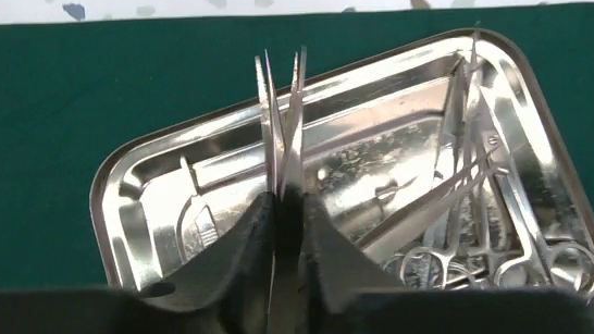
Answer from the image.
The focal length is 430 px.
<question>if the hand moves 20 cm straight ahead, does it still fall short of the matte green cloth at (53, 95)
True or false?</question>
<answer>False</answer>
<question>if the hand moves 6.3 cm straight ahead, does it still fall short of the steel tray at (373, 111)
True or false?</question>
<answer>True</answer>
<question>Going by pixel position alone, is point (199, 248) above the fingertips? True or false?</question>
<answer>False</answer>
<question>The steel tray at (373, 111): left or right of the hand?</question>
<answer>Right</answer>
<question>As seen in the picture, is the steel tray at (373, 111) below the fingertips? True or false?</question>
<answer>False</answer>
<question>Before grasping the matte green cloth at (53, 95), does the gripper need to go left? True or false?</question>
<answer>True</answer>
